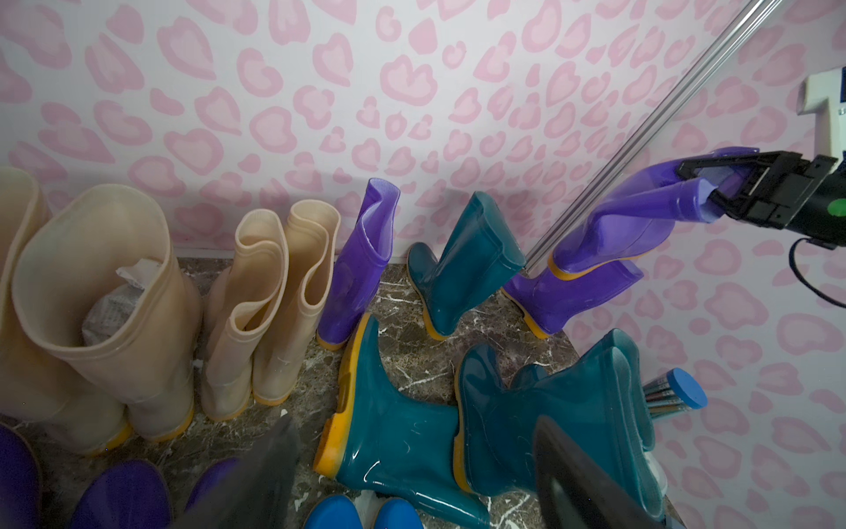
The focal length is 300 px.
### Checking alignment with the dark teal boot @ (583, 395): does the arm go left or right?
right

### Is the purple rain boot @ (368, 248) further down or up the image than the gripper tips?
up

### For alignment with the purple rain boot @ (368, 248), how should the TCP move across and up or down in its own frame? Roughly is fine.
0.05 m to the left and 0.05 m down

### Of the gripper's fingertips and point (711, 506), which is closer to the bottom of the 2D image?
point (711, 506)

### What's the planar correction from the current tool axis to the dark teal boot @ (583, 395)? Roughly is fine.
0.21 m to the right and 0.22 m down

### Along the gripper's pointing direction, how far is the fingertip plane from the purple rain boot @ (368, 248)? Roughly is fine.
0.25 m

